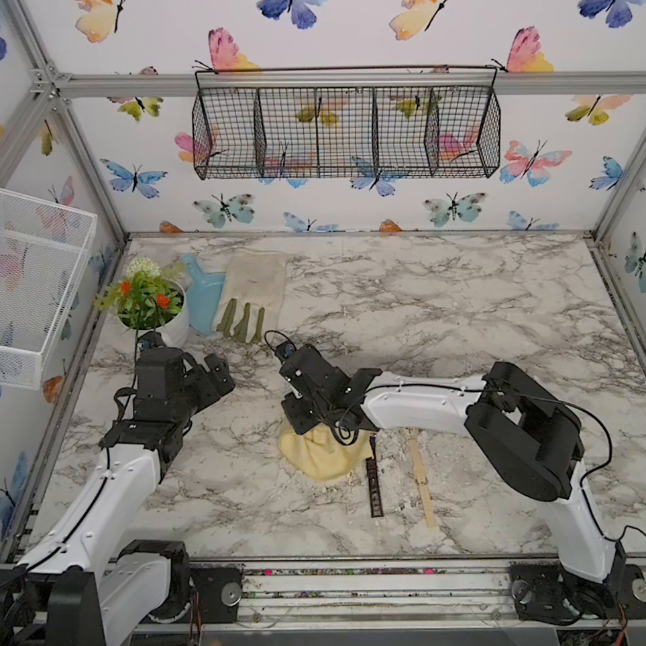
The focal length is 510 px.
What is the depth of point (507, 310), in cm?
109.5
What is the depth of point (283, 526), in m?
0.82
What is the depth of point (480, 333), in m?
1.05
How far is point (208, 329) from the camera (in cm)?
104.9
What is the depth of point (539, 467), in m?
0.52
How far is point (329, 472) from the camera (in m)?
0.87
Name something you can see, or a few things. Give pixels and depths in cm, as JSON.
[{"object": "beige green garden glove", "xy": [255, 280], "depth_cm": 111.9}]
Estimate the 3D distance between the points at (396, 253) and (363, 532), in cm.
61.3
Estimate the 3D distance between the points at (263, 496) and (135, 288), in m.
0.42
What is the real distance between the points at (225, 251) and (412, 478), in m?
0.66
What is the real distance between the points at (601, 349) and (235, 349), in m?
0.75
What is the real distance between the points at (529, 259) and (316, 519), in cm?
74.9
